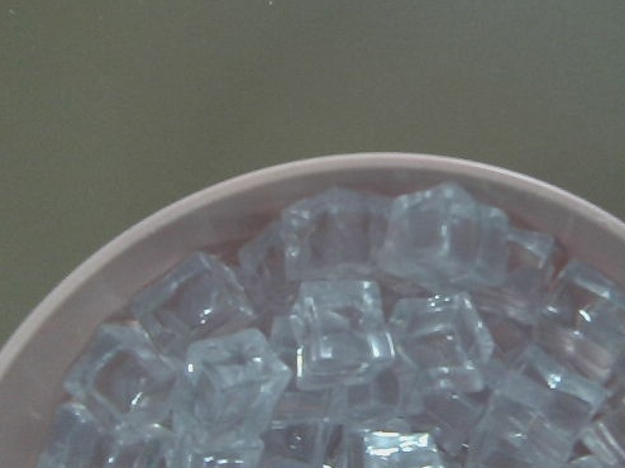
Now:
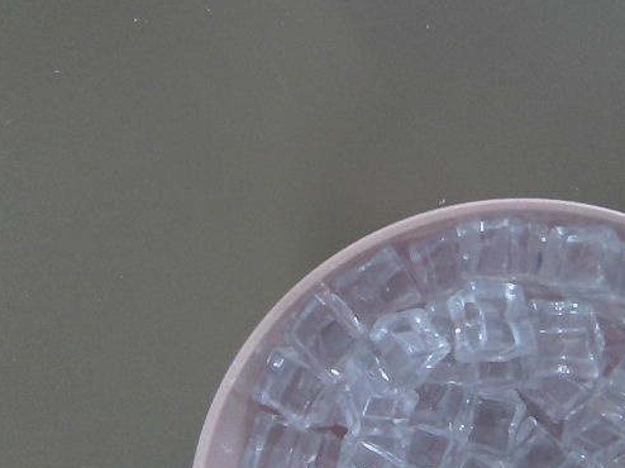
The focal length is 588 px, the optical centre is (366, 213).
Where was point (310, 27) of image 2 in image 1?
[131, 20]
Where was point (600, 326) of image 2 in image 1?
[484, 324]
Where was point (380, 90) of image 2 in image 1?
[220, 83]
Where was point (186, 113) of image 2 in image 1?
out of view
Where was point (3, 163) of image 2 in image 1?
out of view
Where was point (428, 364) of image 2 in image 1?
[267, 398]
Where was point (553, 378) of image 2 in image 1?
[439, 398]
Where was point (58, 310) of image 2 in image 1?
out of view
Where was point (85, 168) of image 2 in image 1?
out of view
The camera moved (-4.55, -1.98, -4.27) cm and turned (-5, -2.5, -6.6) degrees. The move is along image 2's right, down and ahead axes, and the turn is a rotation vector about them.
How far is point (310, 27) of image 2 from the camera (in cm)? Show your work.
Same point in image 1: (131, 20)
Lens distortion: small
With the camera's turn undone = (131, 20) rotated by (5, 2.5, 6.6) degrees = (180, -60)
Parallax in x = 180 - 310 = -130 px
Pixels from centre = 180 - 366 = -186 px
Depth = (focal length * move right - pixels from centre * move ahead) / parallax = (588 * (-4.55) - (-186) * (-4.27)) / (-130) = (-2675.4 - 794.22) / (-130) = -3469.62 / (-130) = 26.7 cm
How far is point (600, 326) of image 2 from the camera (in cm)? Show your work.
Same point in image 1: (484, 324)
Lens distortion: small
With the camera's turn undone = (484, 324) rotated by (5, 2.5, 6.6) degrees = (499, 287)
Parallax in x = 499 - 600 = -101 px
Pixels from centre = 499 - 366 = 133 px
Depth = (focal length * move right - pixels from centre * move ahead) / parallax = (588 * (-4.55) - 133 * (-4.27)) / (-101) = (-2675.4 - (-567.91)) / (-101) = -2107.49 / (-101) = 20.9 cm
